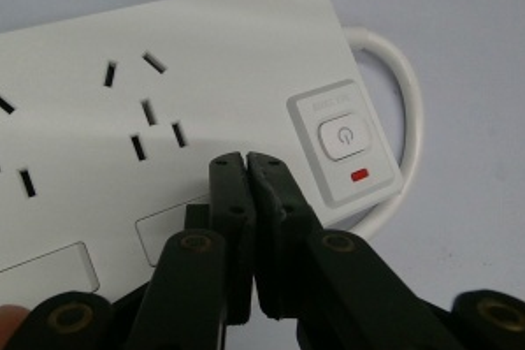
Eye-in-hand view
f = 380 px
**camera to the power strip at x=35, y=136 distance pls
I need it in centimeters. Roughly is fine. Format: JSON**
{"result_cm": 10}

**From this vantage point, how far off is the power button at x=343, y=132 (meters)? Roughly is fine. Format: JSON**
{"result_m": 0.12}

